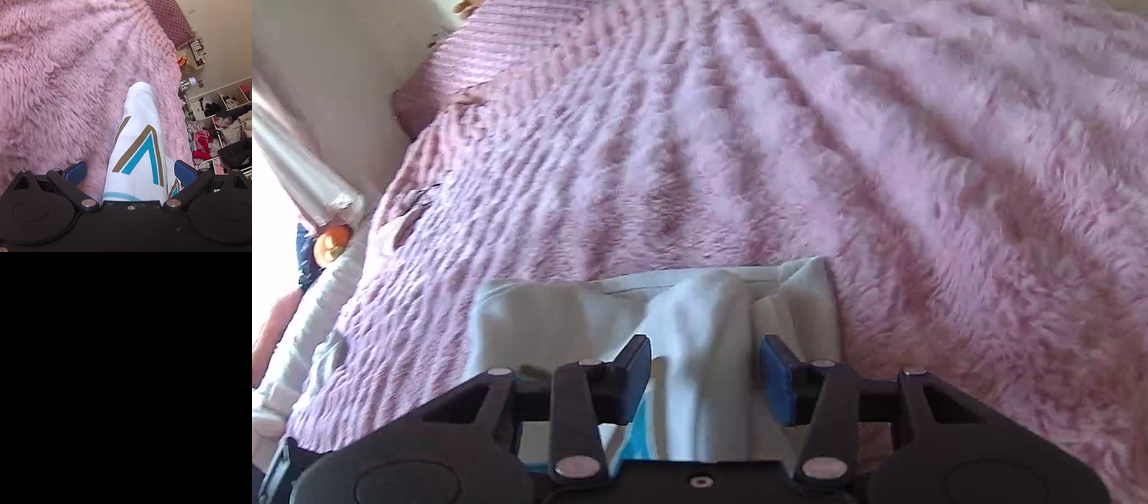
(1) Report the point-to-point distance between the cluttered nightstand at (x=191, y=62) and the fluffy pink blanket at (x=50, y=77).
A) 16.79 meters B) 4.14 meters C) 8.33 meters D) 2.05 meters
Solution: D
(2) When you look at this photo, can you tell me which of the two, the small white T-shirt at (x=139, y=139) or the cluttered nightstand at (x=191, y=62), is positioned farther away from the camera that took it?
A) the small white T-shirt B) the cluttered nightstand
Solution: B
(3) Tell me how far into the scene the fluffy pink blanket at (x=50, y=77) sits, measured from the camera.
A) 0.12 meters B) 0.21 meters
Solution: A
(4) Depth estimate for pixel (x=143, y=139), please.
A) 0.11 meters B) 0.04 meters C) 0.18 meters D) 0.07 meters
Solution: C
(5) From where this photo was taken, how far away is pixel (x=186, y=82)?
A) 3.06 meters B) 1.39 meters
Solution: B
